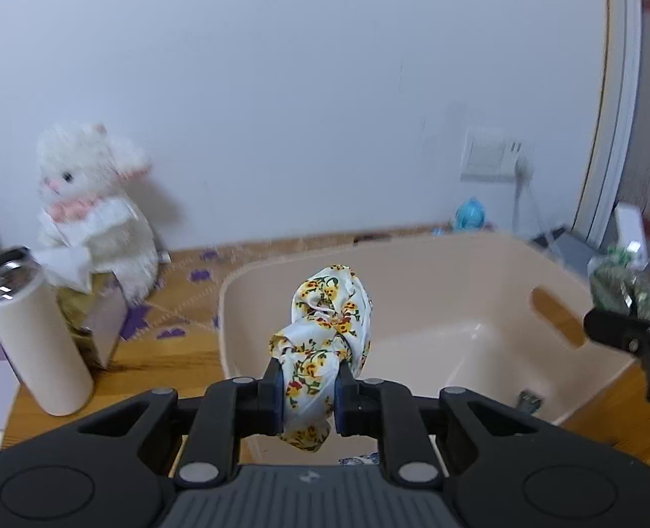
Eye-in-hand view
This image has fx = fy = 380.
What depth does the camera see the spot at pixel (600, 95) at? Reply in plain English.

Somewhere near 60.1 cm.

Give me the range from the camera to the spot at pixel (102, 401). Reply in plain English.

Roughly 28.9 cm from the viewpoint.

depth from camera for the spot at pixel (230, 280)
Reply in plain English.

About 26.1 cm from the camera.

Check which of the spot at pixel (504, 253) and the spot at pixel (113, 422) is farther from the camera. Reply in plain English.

the spot at pixel (504, 253)

